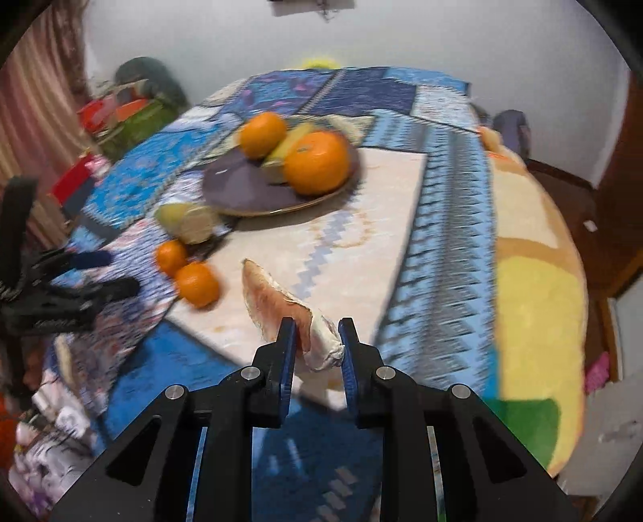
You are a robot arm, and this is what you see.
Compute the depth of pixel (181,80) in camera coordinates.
107.8 centimeters
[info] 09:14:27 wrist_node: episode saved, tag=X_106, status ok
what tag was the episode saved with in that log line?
X_106
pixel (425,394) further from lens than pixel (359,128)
no
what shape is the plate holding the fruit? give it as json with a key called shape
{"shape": "round"}
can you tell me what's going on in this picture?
a black gripper is holding a pale wedge of fruit over a bed or table covered in patterned blue fabric, with a plate of fruit behind it and another gripper off to the left.
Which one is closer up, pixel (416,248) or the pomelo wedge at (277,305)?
the pomelo wedge at (277,305)
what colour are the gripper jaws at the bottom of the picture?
black
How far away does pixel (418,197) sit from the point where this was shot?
22.9 centimeters
